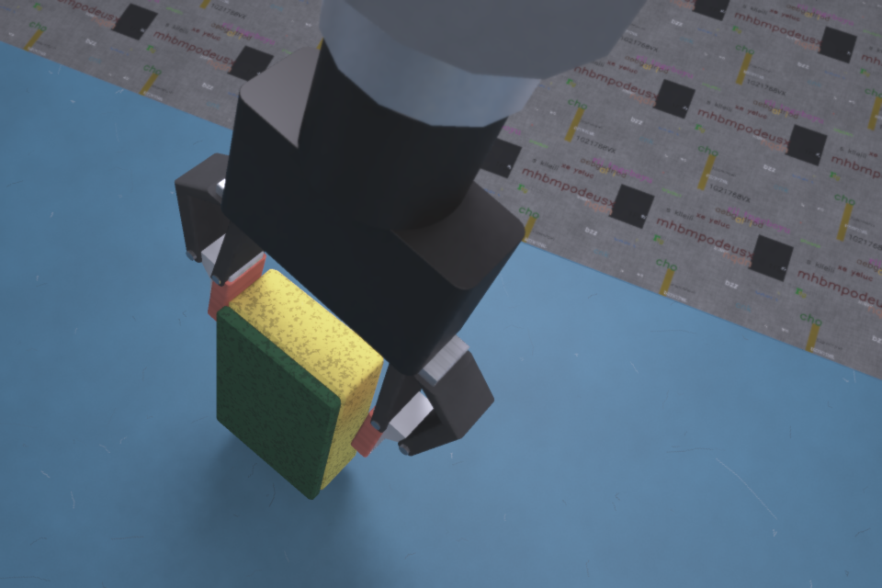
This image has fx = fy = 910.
<question>Find the distance between the surface at (748, 526) and the camera. Report lengths in centimeters.</question>
<answer>46.8 cm.</answer>
<question>Find the distance between the surface at (246, 144) and the camera. Report lengths in centimeters.</question>
<answer>28.6 cm.</answer>
<question>Find the distance between the sponge at (292, 381) and the camera. Report lengths in centimeters.</question>
<answer>37.4 cm.</answer>
<question>Find the distance between the surface at (269, 470) and the camera. Report lengths in centimeters.</question>
<answer>47.6 cm.</answer>
<question>Find the distance between the surface at (299, 437) and the camera. Report lengths in centimeters.</question>
<answer>40.6 cm.</answer>
